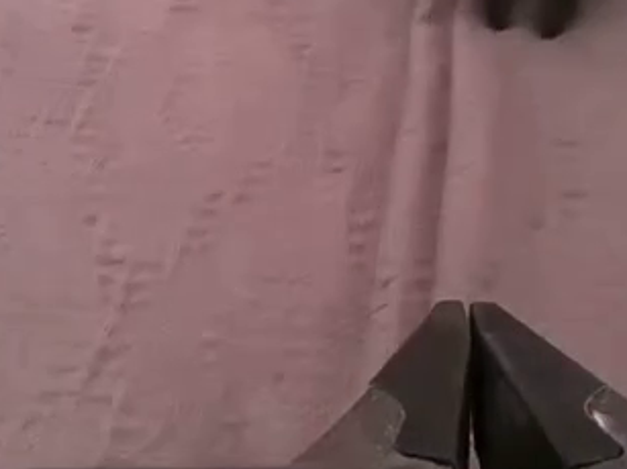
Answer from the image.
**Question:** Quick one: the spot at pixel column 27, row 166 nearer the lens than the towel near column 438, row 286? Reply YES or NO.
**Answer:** NO

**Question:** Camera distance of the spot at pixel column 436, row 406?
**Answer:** 7 cm

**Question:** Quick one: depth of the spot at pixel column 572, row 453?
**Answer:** 6 cm

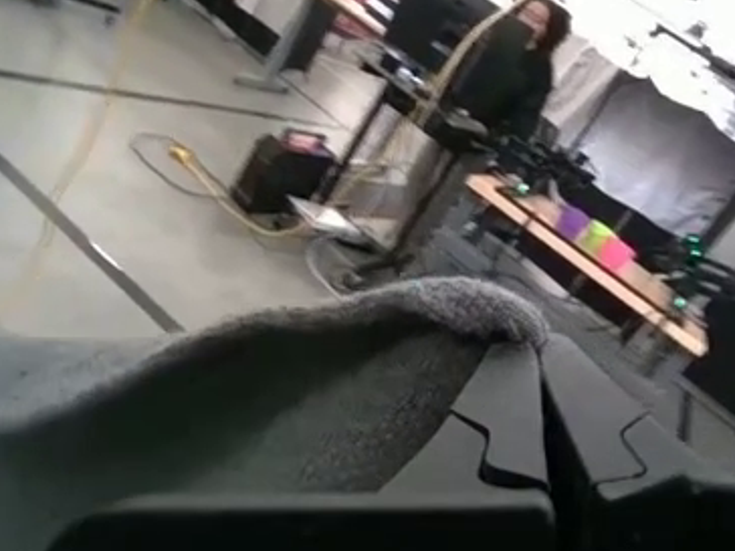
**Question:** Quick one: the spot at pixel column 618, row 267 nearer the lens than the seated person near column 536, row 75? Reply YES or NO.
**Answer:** YES

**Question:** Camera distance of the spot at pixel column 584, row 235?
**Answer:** 300 cm

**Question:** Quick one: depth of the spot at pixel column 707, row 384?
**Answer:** 387 cm

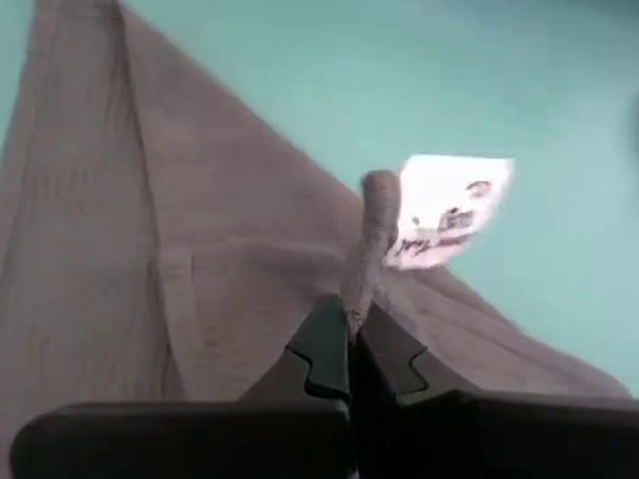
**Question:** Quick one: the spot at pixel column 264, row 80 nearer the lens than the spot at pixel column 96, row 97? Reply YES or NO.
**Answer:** NO

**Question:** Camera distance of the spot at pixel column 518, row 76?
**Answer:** 44 cm

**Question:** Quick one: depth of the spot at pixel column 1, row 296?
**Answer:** 20 cm

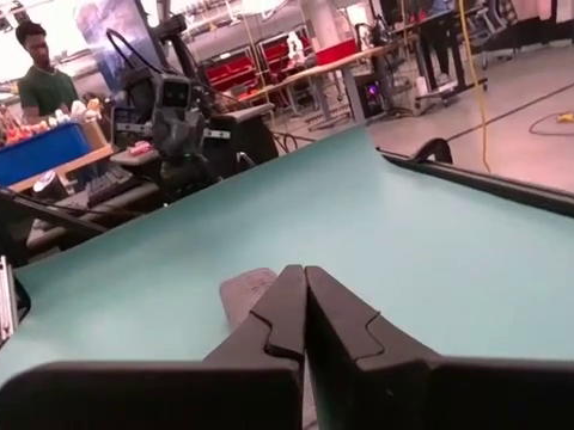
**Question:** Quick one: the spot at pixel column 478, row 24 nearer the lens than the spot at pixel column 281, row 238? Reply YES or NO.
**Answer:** NO

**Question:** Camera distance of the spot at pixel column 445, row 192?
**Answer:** 52 cm

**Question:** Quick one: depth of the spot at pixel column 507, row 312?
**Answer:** 30 cm

